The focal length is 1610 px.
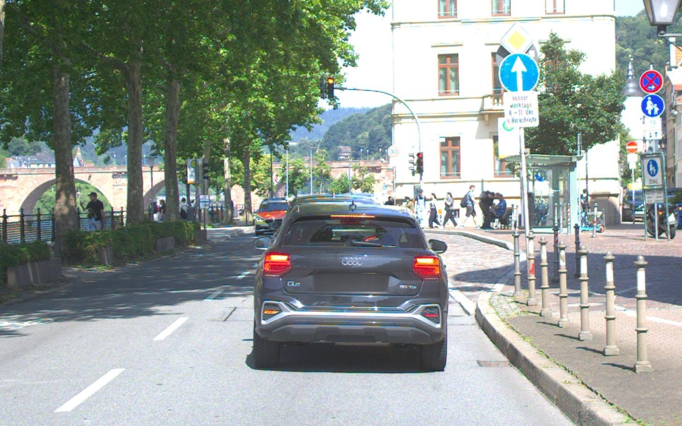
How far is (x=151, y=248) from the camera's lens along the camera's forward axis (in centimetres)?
4441

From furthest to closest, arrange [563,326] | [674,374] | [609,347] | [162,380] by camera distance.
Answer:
1. [563,326]
2. [609,347]
3. [162,380]
4. [674,374]

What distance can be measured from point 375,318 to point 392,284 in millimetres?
326

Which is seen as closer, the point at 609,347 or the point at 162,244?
the point at 609,347

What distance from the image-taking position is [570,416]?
38.7 feet

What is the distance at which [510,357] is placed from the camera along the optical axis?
637 inches

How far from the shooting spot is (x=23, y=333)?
64.7 ft

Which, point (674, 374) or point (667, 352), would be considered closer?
point (674, 374)

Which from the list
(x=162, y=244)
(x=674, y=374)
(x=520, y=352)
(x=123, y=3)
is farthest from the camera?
(x=162, y=244)

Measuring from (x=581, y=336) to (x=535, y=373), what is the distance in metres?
1.73

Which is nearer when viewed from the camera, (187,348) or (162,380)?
(162,380)

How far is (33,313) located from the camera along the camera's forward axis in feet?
76.4

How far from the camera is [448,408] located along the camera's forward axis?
12170mm

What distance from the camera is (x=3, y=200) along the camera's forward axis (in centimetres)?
3099

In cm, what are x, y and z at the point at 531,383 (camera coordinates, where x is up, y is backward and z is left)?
(-148, -1401, -166)

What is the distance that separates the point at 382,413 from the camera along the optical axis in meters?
11.8

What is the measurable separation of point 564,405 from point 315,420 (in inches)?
84.7

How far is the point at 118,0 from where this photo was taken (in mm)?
41654

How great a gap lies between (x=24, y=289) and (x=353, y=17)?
33561 mm

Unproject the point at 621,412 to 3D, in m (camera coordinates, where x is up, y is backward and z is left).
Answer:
(-1.30, -10.54, -1.84)

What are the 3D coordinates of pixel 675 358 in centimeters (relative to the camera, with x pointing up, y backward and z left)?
(-122, -1351, -281)

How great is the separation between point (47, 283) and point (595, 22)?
54.0 m

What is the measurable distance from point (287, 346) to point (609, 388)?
347 centimetres
